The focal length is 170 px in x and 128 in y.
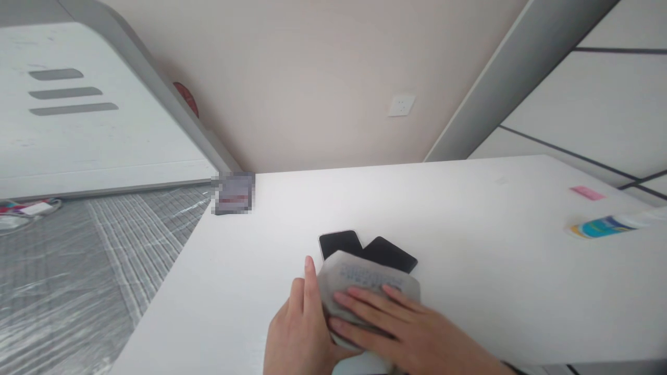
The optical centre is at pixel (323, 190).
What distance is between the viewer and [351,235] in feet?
0.964

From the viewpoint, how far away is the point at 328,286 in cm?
22.6

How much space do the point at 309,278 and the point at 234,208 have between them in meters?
0.283

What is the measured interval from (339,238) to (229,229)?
0.726 feet

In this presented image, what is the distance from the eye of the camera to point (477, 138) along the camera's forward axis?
661 mm

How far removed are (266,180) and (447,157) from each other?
848 millimetres

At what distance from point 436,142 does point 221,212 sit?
0.992 metres

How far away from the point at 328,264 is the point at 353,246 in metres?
0.058

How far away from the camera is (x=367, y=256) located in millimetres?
257

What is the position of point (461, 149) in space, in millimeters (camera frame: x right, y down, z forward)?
(610, -239, 732)

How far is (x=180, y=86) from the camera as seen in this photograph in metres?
0.501

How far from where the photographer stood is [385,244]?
27.4 centimetres

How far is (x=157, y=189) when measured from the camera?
0.702 metres

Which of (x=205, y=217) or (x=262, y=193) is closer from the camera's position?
(x=205, y=217)

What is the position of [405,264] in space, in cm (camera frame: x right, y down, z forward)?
(12.3, 14.8, 24.6)

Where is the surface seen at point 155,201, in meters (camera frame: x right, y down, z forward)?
(-0.661, 0.058, 0.654)

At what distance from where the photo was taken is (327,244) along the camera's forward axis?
28.4 cm

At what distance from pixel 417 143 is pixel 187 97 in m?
0.948

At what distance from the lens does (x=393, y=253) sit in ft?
0.852
